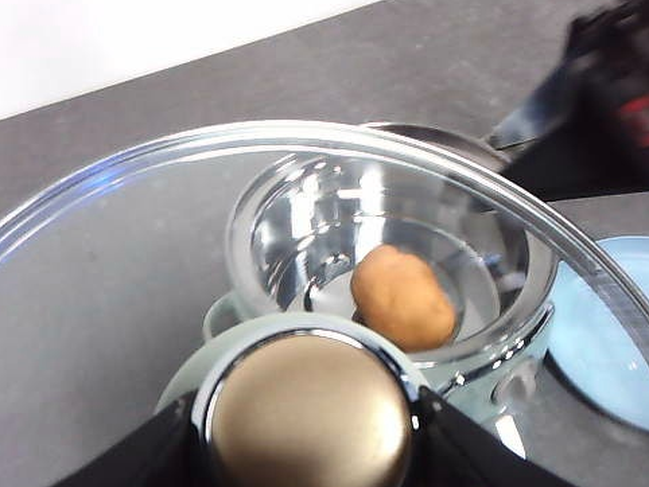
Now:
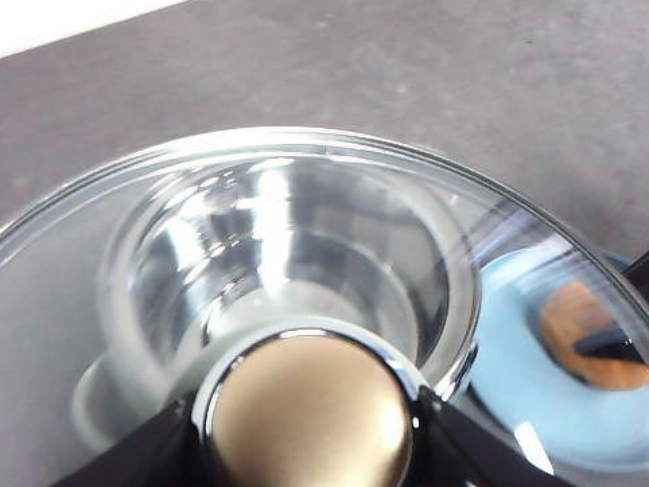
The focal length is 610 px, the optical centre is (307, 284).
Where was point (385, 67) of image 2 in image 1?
[477, 82]
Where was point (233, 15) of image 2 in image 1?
[338, 39]
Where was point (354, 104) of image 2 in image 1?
[447, 114]
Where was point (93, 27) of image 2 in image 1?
[216, 52]
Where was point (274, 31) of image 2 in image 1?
[374, 52]
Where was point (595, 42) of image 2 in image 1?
out of view
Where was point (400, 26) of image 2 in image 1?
[493, 45]
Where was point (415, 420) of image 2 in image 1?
on the gripper
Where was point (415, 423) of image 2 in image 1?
on the gripper
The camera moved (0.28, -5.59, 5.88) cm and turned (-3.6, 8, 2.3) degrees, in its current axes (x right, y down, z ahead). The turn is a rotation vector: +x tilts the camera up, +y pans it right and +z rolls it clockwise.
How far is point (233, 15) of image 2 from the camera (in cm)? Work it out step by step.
In image 1: (338, 39)
Lens distortion: small
With the camera's turn undone = (338, 39) rotated by (3.6, -8, -2.3) degrees = (241, -7)
Disparity in y = -7 − 15 = -22 px
Pixels from centre = -7 − 284 = -291 px
Depth = (focal length × move down − pixels from centre × move ahead) / disparity = (610 × (-5.59) − (-291) × 5.88) / (-22) = (-3409.9 − (-1711.08)) / (-22) = -1698.82 / (-22) = 77.2 cm
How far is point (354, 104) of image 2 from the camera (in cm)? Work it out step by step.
In image 1: (447, 114)
Lens distortion: small
With the camera's turn undone = (447, 114) rotated by (3.6, -8, -2.3) degrees = (354, 72)
Disparity in y = 72 − 104 = -32 px
Pixels from centre = 72 − 284 = -212 px
Depth = (focal length × move down − pixels from centre × move ahead) / disparity = (610 × (-5.59) − (-212) × 5.88) / (-32) = (-3409.9 − (-1246.56)) / (-32) = -2163.34 / (-32) = 67.6 cm
